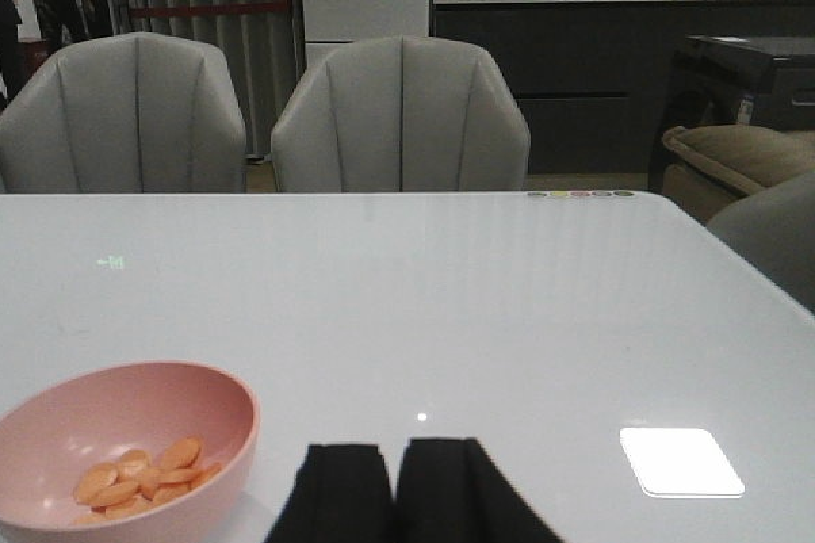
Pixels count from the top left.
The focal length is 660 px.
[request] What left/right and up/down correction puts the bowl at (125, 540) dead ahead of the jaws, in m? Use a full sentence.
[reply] Lining the jaws up with the bowl at (125, 540) requires a translation of 0.105 meters left and 0.110 meters down.
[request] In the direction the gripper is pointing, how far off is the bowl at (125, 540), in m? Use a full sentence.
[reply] Projected onto the approach axis, the distance from the fingertips to the bowl at (125, 540) comes to 0.120 meters.
